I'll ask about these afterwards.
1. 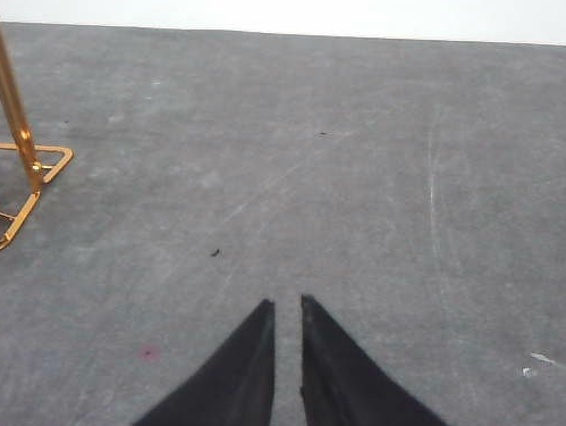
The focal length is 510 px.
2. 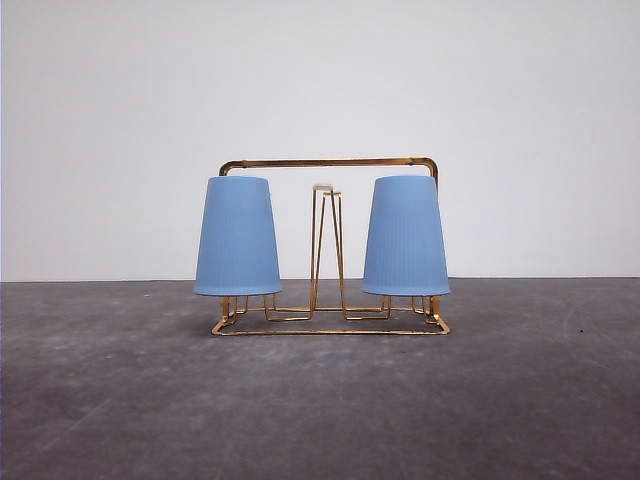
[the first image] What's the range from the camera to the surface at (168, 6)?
26.2 inches

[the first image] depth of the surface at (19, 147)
13.0 inches

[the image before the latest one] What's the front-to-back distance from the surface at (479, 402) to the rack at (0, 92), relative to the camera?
2.8 inches

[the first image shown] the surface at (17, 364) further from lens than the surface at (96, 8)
No

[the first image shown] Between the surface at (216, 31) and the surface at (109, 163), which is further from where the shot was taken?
The surface at (216, 31)

